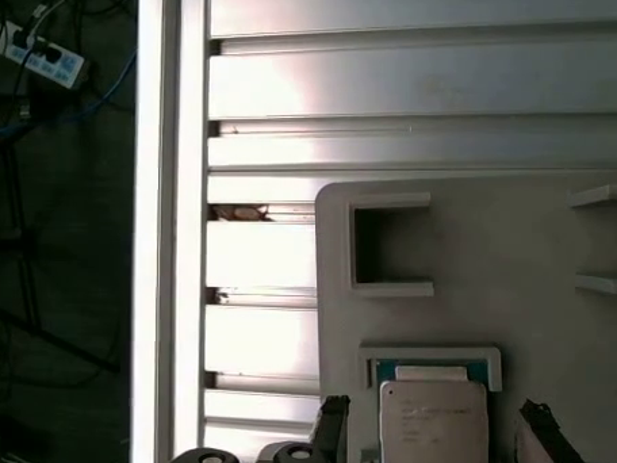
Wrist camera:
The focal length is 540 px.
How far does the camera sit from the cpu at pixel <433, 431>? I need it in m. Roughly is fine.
0.21 metres.

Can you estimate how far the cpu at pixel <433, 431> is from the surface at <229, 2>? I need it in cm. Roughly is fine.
21 centimetres.

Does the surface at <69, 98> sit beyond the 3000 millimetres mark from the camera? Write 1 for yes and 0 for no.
0

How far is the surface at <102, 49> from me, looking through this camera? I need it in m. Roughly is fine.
1.10 metres.

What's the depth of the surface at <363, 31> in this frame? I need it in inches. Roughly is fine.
9 inches.

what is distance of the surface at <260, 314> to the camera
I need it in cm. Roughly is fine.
24 centimetres.

